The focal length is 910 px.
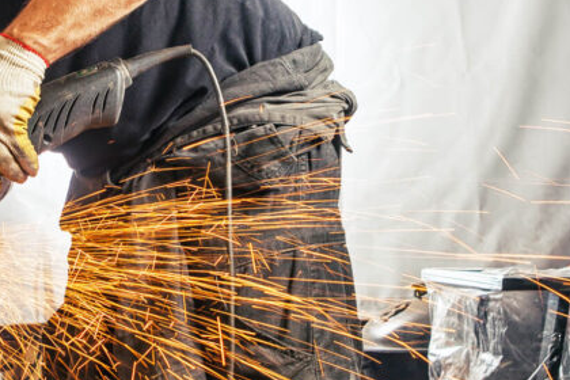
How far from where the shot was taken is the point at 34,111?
124cm

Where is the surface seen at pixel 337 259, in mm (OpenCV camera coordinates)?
(82, 113, 1491)

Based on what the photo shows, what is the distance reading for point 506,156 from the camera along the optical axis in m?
3.70

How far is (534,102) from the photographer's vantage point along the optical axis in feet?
12.3

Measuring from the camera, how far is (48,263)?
313cm

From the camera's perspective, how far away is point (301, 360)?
140 cm

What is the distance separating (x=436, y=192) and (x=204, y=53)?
229cm

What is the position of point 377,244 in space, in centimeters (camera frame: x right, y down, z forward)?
(36, 22, 367)

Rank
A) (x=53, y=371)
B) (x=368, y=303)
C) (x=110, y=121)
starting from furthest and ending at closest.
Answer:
(x=368, y=303), (x=53, y=371), (x=110, y=121)

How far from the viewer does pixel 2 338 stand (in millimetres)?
2440

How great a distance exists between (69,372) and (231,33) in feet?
2.07

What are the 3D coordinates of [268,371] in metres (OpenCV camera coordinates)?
(-0.03, 0.27, 1.37)

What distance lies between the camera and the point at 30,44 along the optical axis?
1.25 m

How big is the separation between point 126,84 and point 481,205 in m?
2.60

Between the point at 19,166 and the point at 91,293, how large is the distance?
0.37 metres

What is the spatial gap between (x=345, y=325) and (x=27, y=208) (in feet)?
7.12

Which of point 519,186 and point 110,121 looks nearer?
point 110,121

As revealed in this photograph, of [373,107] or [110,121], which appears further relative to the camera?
[373,107]

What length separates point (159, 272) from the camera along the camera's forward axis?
4.56 feet

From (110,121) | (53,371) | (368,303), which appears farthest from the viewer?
(368,303)

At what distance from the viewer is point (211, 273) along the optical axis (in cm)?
140

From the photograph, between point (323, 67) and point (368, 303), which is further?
point (368, 303)

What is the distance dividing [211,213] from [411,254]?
234 cm
